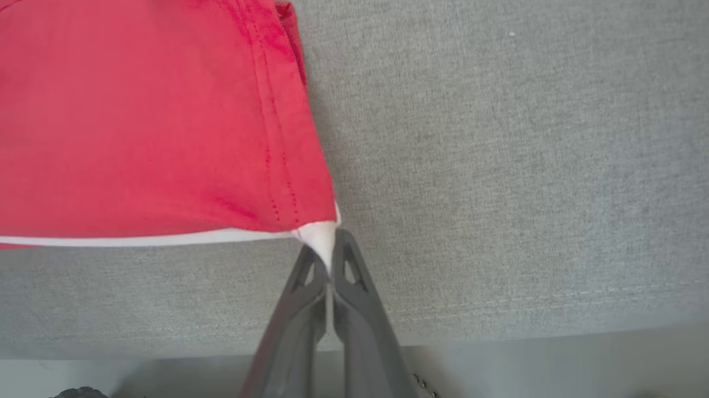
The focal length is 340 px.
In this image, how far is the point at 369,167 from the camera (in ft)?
0.560

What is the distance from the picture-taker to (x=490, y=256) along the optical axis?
16.7 centimetres

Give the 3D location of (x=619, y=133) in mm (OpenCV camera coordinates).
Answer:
(123, -30, 161)

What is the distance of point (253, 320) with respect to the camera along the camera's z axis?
18.1cm

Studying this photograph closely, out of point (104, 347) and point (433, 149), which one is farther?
point (104, 347)

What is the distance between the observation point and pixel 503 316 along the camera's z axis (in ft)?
0.549

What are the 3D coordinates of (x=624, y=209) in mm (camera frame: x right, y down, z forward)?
(128, 5, 161)

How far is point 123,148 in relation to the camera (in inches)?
6.79

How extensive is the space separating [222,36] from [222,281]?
12.7 cm

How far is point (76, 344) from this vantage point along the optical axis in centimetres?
19.2

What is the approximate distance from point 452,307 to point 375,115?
103mm

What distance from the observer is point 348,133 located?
0.172 m

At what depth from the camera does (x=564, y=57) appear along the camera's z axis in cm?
16.4

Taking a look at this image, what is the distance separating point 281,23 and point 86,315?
20.2 centimetres

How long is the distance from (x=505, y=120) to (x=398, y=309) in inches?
4.15

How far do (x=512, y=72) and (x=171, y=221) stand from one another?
18.3 cm

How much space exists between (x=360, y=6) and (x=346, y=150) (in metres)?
0.071

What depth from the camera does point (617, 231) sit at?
16.1 centimetres

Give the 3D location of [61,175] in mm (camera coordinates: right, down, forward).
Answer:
(-157, -13, 173)

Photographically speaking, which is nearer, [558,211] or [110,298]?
[558,211]
